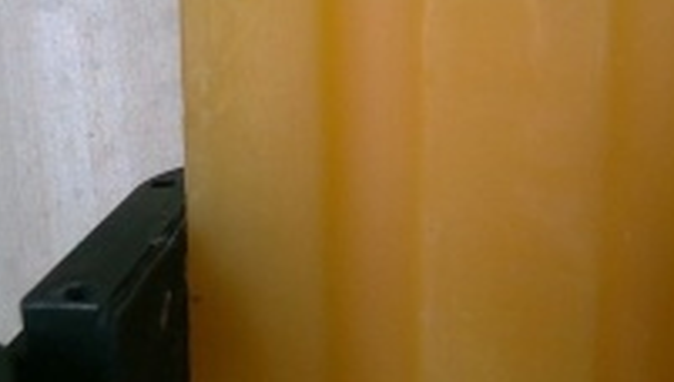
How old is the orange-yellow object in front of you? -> Can't tell from the photo.
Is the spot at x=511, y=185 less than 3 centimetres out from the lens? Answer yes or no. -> No
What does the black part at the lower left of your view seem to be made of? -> It seems to be made of hard black plastic.
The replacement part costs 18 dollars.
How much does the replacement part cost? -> The replacement part costs 18 dollars.
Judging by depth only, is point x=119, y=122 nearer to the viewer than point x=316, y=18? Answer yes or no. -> No
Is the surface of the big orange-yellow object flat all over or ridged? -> It is ridged, with bands running up and down it.
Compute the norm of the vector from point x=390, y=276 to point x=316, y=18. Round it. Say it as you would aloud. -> Three centimetres
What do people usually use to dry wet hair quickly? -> A hair dryer.
